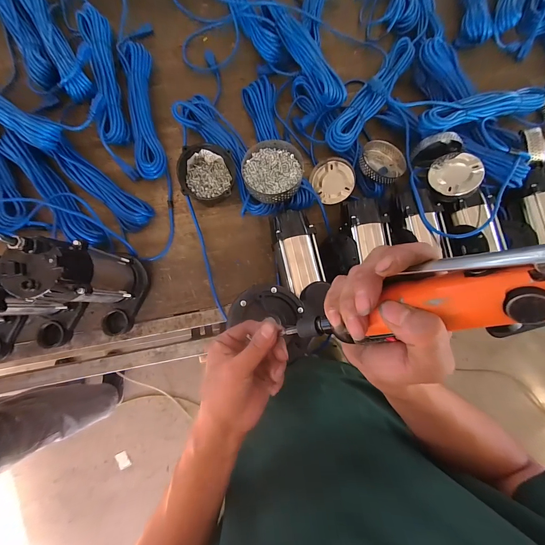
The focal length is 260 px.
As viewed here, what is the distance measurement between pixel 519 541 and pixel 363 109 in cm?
71.7

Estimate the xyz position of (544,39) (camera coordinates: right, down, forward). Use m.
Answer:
(0.734, -0.628, 0.706)

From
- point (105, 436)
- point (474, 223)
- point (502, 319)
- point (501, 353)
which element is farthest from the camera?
point (501, 353)

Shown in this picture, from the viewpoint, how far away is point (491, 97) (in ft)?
1.969

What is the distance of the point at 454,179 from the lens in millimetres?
580

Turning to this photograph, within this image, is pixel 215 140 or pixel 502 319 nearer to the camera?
pixel 502 319

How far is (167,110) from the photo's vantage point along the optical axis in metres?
0.683

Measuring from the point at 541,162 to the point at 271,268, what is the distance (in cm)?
66.2

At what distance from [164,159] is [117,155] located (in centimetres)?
10.8

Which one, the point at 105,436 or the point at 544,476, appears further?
the point at 105,436

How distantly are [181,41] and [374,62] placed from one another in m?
0.532

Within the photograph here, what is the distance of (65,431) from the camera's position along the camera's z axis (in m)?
0.874

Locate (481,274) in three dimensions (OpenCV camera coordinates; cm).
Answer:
(12.0, 0.1, 15.1)

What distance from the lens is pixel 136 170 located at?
2.065 feet

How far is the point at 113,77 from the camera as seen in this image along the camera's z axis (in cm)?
65.8

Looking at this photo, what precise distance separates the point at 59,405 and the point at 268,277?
93.3 cm

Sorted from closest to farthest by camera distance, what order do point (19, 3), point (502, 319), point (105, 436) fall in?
point (502, 319) < point (19, 3) < point (105, 436)

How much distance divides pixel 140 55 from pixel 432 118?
719mm

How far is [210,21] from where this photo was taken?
722mm

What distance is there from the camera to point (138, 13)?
0.710m

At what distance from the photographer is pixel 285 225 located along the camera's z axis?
0.553 m

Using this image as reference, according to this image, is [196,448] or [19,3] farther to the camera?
[19,3]

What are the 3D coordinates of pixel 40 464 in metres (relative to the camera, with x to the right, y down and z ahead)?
(-1.094, 0.905, 1.237)
